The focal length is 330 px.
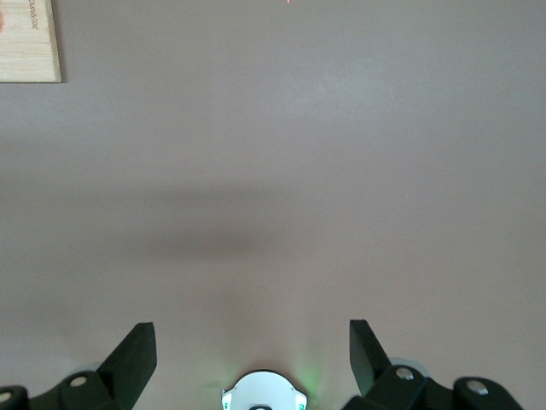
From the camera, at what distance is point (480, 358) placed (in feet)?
2.305

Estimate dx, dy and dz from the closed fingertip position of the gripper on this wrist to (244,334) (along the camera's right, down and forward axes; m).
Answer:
(-0.056, 0.217, 0.548)

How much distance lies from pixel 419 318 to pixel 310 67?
1.797 feet

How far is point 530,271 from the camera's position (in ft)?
2.151

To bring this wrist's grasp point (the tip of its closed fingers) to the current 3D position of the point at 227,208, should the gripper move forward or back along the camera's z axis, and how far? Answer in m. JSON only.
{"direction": "forward", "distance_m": 0.487}

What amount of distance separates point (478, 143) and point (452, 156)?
0.167ft

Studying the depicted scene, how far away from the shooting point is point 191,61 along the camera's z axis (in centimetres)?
59.3

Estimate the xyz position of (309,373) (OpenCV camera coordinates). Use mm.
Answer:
(76, 371, 728)

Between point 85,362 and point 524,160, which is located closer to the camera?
point 524,160

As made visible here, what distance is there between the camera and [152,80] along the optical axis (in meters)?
0.603

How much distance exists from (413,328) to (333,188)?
348mm

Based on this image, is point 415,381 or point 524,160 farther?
point 524,160

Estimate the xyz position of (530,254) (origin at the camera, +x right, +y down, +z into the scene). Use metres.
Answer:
(0.506, 0.096, 0.648)

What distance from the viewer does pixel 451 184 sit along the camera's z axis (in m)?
0.624

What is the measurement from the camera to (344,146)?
0.616 metres

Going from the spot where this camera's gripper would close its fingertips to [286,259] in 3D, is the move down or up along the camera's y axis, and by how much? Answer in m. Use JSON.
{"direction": "down", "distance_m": 0.047}

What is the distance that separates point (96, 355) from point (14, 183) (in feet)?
1.347

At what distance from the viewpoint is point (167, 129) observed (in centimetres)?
62.1

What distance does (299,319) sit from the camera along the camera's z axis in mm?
699

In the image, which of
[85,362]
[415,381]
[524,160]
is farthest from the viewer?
[85,362]

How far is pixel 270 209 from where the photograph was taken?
649mm

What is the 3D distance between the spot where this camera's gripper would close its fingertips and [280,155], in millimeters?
487

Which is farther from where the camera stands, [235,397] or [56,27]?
[235,397]

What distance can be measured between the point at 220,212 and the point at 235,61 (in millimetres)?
280

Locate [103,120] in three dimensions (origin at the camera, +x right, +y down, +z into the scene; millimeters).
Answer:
(-325, -162, 622)

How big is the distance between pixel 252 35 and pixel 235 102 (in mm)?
117

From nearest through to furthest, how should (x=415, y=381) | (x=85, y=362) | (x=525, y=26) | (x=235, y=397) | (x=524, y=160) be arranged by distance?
(x=415, y=381) < (x=525, y=26) < (x=524, y=160) < (x=235, y=397) < (x=85, y=362)
